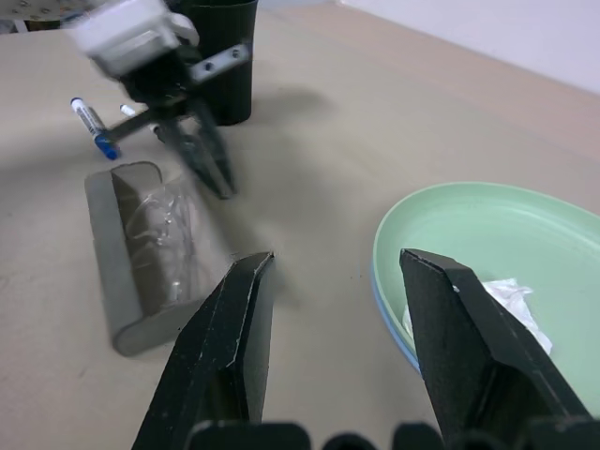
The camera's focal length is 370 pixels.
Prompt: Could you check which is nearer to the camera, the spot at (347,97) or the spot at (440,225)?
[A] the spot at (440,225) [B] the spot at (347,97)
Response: A

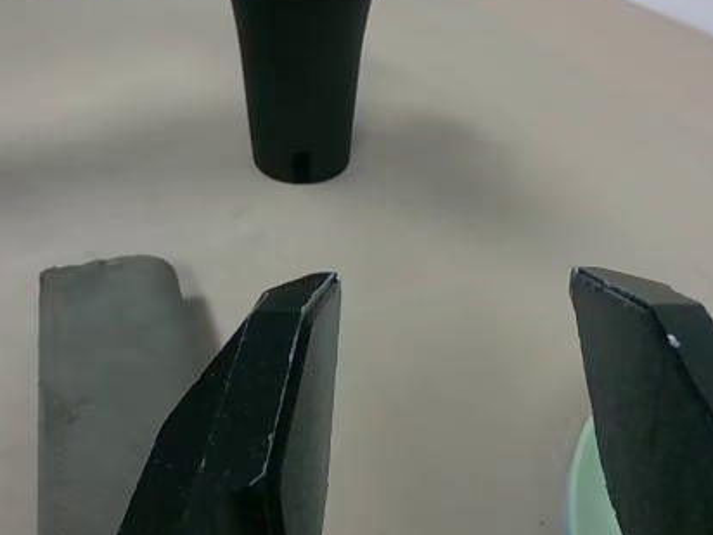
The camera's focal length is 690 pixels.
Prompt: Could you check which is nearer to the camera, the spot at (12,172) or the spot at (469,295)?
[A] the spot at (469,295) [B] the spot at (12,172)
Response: A

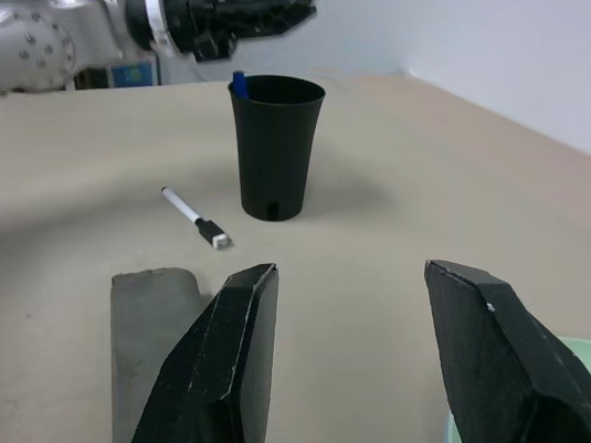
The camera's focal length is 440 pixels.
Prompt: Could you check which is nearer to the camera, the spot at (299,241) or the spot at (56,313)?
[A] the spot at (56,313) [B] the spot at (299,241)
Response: A

